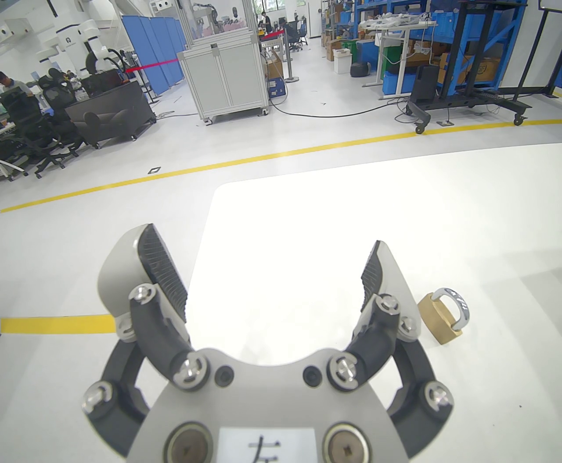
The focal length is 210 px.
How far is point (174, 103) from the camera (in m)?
4.441
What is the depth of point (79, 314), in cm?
116.2
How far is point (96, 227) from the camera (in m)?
1.730
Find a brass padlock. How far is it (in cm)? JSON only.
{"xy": [437, 318], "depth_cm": 20.2}
